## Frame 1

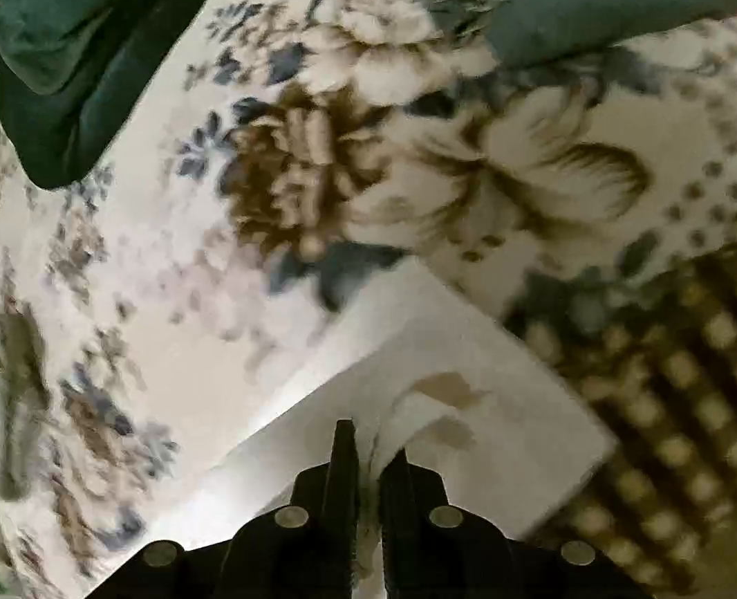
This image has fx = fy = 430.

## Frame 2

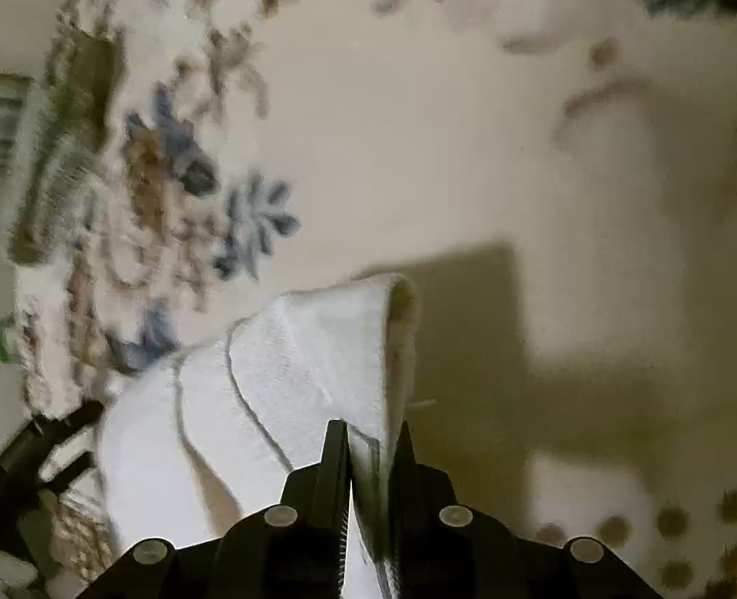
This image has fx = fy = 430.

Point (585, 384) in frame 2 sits 11.5 centimetres from the camera.
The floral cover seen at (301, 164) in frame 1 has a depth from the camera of 32.8 centimetres.
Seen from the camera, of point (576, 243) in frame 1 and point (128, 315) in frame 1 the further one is point (128, 315) in frame 1.
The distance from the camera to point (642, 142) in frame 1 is 20.9 centimetres.
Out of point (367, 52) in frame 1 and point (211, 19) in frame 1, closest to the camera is point (367, 52) in frame 1.
